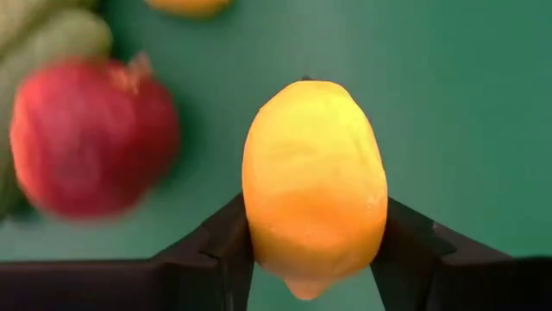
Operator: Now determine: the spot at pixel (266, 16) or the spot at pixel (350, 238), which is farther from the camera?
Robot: spot at pixel (266, 16)
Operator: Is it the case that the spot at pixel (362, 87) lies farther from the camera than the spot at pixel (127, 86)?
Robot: Yes
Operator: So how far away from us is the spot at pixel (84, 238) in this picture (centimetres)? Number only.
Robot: 20.4
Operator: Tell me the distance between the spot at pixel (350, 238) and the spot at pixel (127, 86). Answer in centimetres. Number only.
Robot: 12.7
